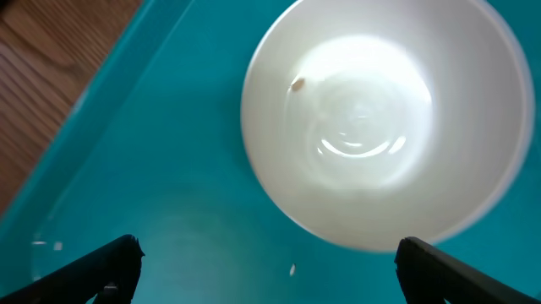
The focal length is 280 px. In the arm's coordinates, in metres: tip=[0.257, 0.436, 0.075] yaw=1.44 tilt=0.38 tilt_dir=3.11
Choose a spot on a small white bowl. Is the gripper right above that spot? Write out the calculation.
Small white bowl: pixel (387, 94)
Going straight down, the gripper lands at: (273, 201)
Offset right in the image ≈ 0.066 m
Offset up in the image ≈ 0.064 m
Image right, in the arm's axes = (cos(yaw), sin(yaw)) = (cos(1.44), sin(1.44)) = (0.130, 0.991)
Image up, in the arm's axes = (-sin(yaw), cos(yaw)) = (-0.991, 0.130)
Move = offset right × image right + offset up × image up = 0.066 × (0.130, 0.991) + 0.064 × (-0.991, 0.130) = (-0.055, 0.074) m
Target = tip + move = (0.257, 0.436) + (-0.055, 0.074) = (0.202, 0.510) m
Distance to move = √((-0.055)² + 0.074²) = 0.092 m
Lined up (within 0.02 m)? 0.092 ≥ 0.02, so no
